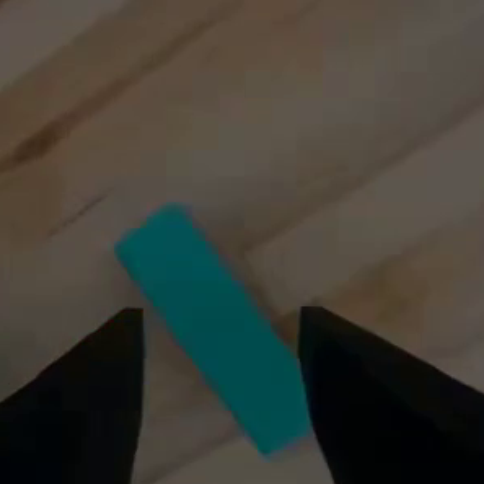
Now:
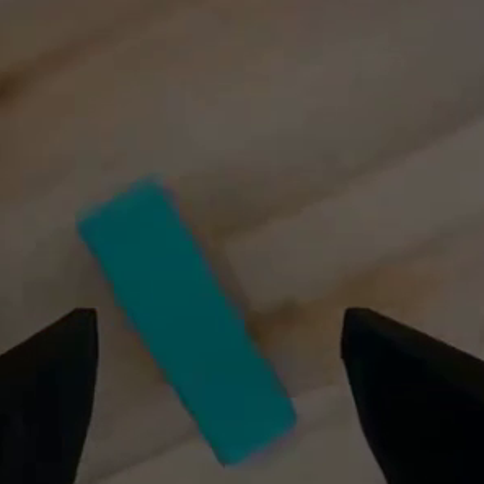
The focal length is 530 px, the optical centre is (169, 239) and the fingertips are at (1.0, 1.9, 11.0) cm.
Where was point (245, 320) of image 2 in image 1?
[272, 323]
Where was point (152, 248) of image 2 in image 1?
[182, 263]
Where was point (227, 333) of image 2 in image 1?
[255, 334]
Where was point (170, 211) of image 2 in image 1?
[194, 229]
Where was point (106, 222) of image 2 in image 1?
[139, 243]
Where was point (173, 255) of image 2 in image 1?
[200, 267]
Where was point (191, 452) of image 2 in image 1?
[234, 449]
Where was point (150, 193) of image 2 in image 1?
[175, 214]
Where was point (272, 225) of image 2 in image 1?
[286, 235]
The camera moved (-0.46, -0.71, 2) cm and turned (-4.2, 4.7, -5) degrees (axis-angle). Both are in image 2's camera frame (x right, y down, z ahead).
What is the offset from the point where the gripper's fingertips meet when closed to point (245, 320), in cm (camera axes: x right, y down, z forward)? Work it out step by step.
In image 1: (272, 323)
Lens distortion: small
Corrected for the turn = (272, 323) rotated by (4.2, -4.7, 5) degrees = (221, 289)
Parallax in y = 289 - 320 = -31 px
Pixels from centre = 289 - 239 = 50 px
Depth = (focal length · move down - pixels from centre · move ahead) / parallax = (530 · (-0.71) - 50 · 2) / (-31) = (-376.3 - 100) / (-31) = -476.3 / (-31) = 15.4 cm
Right of the camera = (x - centre x) · depth / focal length = (245 - 169) · 15.4 / 530 = 2.2 cm
Down from the camera = (y - centre y) · depth / focal length = (320 - 239) · 15.4 / 530 = 2.4 cm
Offset = (right, down, depth) - fingertips = (2.2, 2.4, 15.4) - (1.0, 1.9, 11.0) = (1.2, 0.5, 4.4) cm
Between the fingers? no
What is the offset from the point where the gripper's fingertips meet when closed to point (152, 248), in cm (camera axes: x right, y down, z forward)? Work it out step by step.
In image 1: (182, 263)
Lens distortion: small
Corrected for the turn = (182, 263) rotated by (4.2, -4.7, 5) degrees = (138, 223)
Parallax in y = 223 - 248 = -25 px
Pixels from centre = 223 - 239 = -16 px
Depth = (focal length · move down - pixels from centre · move ahead) / parallax = (530 · (-0.71) - (-16) · 2) / (-25) = (-376.3 - (-32)) / (-25) = -344.3 / (-25) = 13.8 cm
Right of the camera = (x - centre x) · depth / focal length = (152 - 169) · 13.8 / 530 = -0.4 cm
Down from the camera = (y - centre y) · depth / focal length = (248 - 239) · 13.8 / 530 = 0.2 cm
Offset = (right, down, depth) - fingertips = (-0.4, 0.2, 13.8) - (1.0, 1.9, 11.0) = (-1.4, -1.7, 2.8) cm
Between the fingers? no
